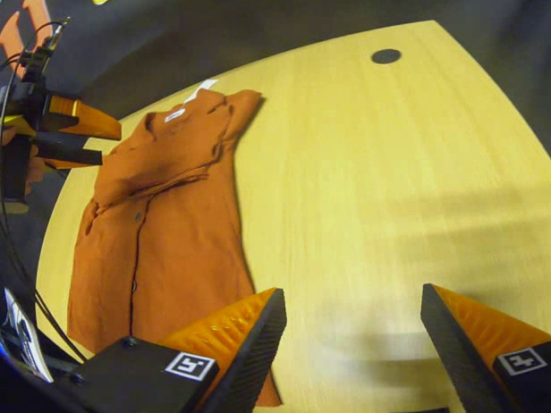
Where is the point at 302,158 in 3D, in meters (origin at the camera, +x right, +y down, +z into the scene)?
(0.035, -0.071, 0.370)

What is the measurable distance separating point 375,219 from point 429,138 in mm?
135

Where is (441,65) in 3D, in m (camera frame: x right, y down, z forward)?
(0.253, -0.256, 0.349)

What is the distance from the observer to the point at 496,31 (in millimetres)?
386

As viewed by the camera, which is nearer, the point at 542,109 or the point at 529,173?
the point at 529,173

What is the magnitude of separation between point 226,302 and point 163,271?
0.385 feet

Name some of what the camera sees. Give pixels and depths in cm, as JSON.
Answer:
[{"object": "garment", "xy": [163, 221], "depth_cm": 41.1}]

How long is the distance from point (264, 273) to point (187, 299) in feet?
0.347

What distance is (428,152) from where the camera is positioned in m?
0.288

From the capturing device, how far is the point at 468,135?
27.1 cm

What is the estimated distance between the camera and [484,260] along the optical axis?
0.204 meters

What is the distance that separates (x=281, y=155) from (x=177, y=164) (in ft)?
0.594

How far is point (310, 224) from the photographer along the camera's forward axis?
312 mm

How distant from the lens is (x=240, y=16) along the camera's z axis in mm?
465

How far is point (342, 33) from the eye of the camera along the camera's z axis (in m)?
0.508

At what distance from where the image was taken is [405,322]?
0.214m

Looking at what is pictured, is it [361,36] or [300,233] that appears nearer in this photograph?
[300,233]

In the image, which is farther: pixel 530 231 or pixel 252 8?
pixel 252 8
